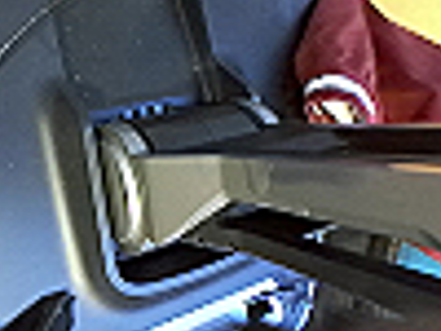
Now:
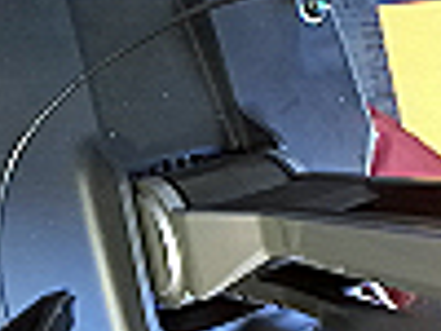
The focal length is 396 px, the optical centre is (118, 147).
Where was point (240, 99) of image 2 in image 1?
[216, 50]
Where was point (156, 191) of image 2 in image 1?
[119, 136]
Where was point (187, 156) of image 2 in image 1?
[158, 107]
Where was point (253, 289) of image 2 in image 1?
[212, 234]
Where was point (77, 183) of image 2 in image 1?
[38, 125]
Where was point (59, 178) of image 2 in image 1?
[19, 121]
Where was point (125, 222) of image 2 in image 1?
[87, 168]
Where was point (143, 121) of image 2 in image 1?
[113, 66]
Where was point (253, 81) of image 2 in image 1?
[231, 30]
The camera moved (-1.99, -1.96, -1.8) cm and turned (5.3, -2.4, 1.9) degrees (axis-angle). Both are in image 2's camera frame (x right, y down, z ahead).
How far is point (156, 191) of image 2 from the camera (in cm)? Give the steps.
Same point in image 1: (119, 136)
Lens distortion: small
Corrected for the turn = (119, 136) rotated by (-5.3, 2.4, -1.9) degrees = (136, 172)
Parallax in x = 136 - 156 = -20 px
Pixels from centre = 136 - 118 = 18 px
Depth = (focal length · move right - pixels from centre · move ahead) / parallax = (396 · (-1.99) - 18 · (-1.8)) / (-20) = (-788.04 - (-32.4)) / (-20) = -755.64 / (-20) = 37.8 cm
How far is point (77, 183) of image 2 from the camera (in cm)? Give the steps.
Same point in image 1: (38, 125)
Lens distortion: small
Corrected for the turn = (38, 125) rotated by (-5.3, 2.4, -1.9) degrees = (55, 164)
Parallax in x = 55 - 77 = -22 px
Pixels from centre = 55 - 118 = -63 px
Depth = (focal length · move right - pixels from centre · move ahead) / parallax = (396 · (-1.99) - (-63) · (-1.8)) / (-22) = (-788.04 - 113.4) / (-22) = -901.44 / (-22) = 41.0 cm
